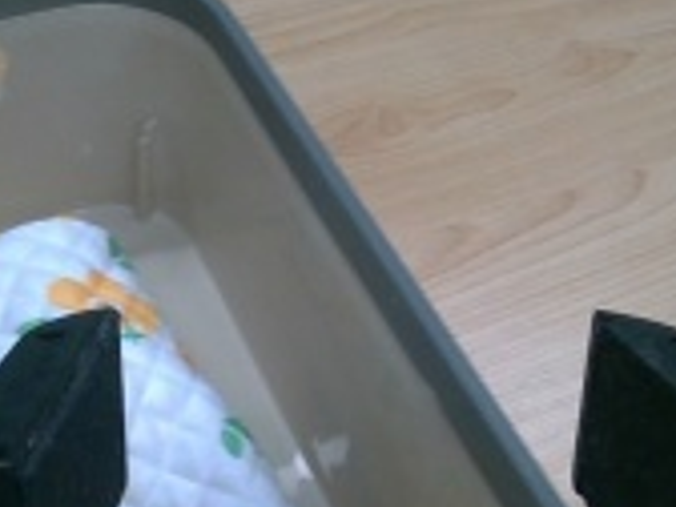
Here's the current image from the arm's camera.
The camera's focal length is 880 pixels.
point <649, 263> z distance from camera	31.9 centimetres
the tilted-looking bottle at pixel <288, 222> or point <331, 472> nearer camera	No tilted-looking bottle in this image
